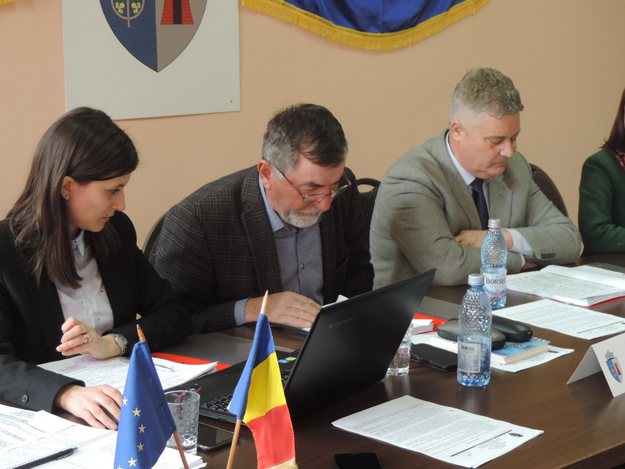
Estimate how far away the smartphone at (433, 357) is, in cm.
242.9
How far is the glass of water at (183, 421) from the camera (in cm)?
189.7
